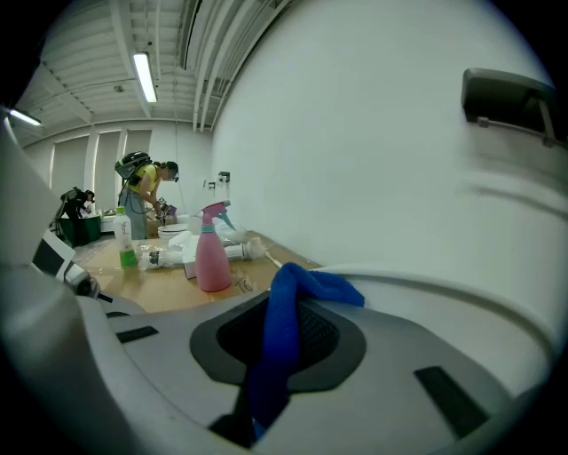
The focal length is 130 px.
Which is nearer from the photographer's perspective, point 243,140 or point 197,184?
point 243,140

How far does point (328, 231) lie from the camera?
1.279 ft

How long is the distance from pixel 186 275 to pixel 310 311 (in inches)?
14.74

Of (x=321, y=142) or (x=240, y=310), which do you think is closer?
(x=240, y=310)

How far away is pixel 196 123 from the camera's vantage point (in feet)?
8.07

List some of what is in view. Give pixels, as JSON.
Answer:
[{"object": "person", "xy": [147, 191]}]

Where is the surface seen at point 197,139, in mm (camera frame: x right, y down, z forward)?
(-2251, -2293, 2858)

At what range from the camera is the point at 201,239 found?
27.8 cm

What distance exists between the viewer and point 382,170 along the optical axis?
0.824 ft

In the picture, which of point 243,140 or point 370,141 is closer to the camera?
point 370,141

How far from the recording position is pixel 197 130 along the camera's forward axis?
9.080 feet

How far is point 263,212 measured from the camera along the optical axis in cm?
73.9

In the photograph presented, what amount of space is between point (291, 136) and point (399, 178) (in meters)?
0.44

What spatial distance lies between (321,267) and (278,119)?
2.298 feet

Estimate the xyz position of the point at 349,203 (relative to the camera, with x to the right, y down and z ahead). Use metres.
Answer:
(0.177, -0.059, 0.331)

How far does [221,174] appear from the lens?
137.6 cm

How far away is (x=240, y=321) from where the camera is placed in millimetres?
63

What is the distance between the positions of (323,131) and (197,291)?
0.58m
